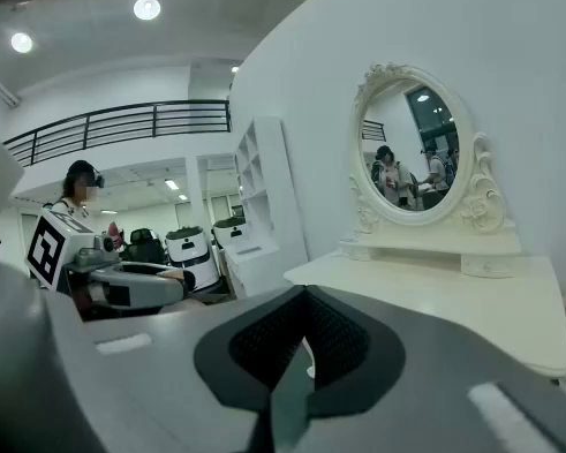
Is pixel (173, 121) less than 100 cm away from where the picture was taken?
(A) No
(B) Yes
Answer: (A)
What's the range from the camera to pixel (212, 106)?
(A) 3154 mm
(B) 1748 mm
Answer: (A)
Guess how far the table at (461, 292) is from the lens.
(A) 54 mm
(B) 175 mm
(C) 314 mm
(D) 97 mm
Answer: (C)
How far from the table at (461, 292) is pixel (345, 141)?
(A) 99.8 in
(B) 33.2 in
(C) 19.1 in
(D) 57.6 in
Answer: (B)
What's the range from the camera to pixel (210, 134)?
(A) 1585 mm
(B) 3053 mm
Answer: (B)
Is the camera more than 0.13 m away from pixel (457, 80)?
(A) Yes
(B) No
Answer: (A)
